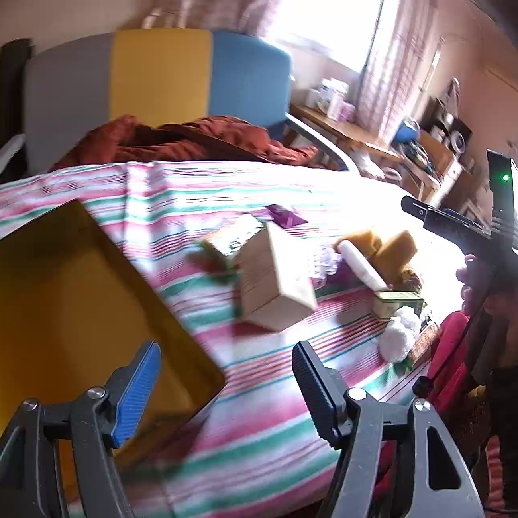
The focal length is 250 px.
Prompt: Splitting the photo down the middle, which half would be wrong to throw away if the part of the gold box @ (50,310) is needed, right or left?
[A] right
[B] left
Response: [B] left

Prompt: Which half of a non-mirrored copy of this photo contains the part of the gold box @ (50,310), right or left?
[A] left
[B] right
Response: [A] left

